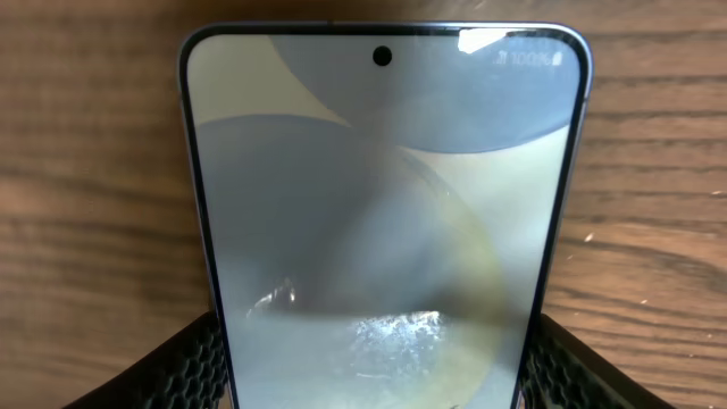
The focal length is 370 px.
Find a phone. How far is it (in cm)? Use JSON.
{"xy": [382, 134], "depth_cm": 6.9}
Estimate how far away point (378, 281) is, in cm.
8.2
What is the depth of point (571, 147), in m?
0.070
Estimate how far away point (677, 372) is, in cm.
10.2
